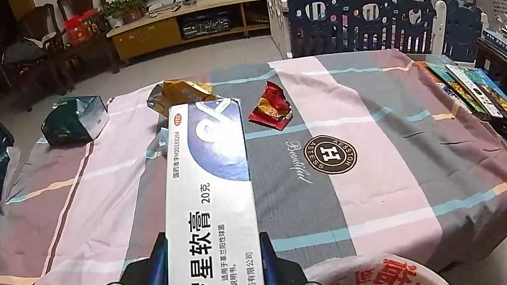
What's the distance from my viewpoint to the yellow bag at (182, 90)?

42.2 centimeters.

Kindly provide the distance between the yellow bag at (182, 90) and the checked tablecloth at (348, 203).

30.9 centimeters.

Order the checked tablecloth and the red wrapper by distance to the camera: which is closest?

The checked tablecloth.

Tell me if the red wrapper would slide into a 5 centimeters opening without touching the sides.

Nope.

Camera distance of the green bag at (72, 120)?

50.7 centimeters.

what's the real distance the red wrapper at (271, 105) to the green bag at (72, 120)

41.5 centimeters.

